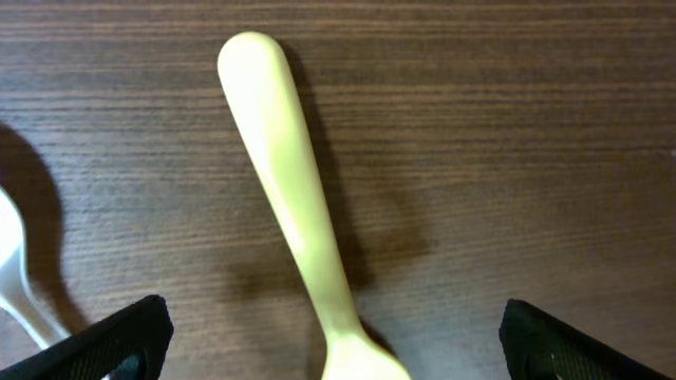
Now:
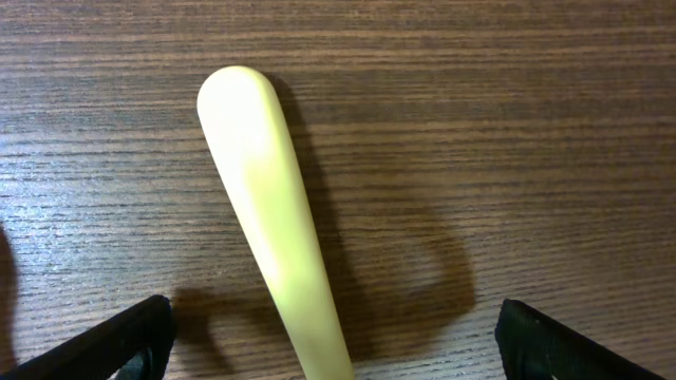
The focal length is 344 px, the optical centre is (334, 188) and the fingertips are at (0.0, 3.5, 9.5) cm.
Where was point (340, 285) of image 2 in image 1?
[340, 225]
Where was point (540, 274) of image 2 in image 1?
[513, 220]
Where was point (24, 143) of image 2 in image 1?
[67, 98]
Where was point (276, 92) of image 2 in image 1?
[286, 58]
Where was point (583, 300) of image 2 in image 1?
[550, 242]
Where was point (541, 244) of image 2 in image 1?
[514, 193]
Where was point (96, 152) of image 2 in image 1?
[129, 107]
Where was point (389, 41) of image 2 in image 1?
[384, 13]
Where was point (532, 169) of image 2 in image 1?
[508, 127]
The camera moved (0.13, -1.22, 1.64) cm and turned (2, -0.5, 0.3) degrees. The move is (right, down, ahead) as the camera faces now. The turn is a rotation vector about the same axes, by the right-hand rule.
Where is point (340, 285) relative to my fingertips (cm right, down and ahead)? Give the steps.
In image 1: (340, 225)
Lens distortion: small
Without the rotation = (340, 225) rotated by (-2, 0.5, -0.3) degrees = (343, 237)
Parallax in y = 237 - 285 = -48 px
Pixels from centre = 237 - 188 = 49 px
Depth = (focal length * move down - pixels from centre * move ahead) / parallax = (344 * (-1.22) - 49 * 1.64) / (-48) = (-419.68 - 80.36) / (-48) = -500.04 / (-48) = 10.4 cm
Right of the camera = (x - centre x) * depth / focal length = (340 - 334) * 10.4 / 344 = 0.2 cm
Down from the camera = (y - centre y) * depth / focal length = (285 - 188) * 10.4 / 344 = 2.9 cm
From the fingertips = (right, down, depth) - fingertips = (0.2, 2.9, 10.4) - (0.0, 3.5, 9.5) = (0.2, -0.6, 0.9) cm
Would closing now pinch that exact spot? maybe
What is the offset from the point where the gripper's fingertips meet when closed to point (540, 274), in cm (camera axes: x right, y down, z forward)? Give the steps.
In image 1: (513, 220)
Lens distortion: small
Without the rotation = (513, 220) rotated by (-2, 0.5, -0.3) degrees = (518, 231)
Parallax in y = 231 - 274 = -43 px
Pixels from centre = 231 - 188 = 43 px
Depth = (focal length * move down - pixels from centre * move ahead) / parallax = (344 * (-1.22) - 43 * 1.64) / (-43) = (-419.68 - 70.52) / (-43) = -490.2 / (-43) = 11.4 cm
Right of the camera = (x - centre x) * depth / focal length = (540 - 334) * 11.4 / 344 = 6.8 cm
Down from the camera = (y - centre y) * depth / focal length = (274 - 188) * 11.4 / 344 = 2.9 cm
From the fingertips = (right, down, depth) - fingertips = (6.8, 2.9, 11.4) - (0.0, 3.5, 9.5) = (6.8, -0.6, 1.9) cm
Would closing now pinch that exact spot? no
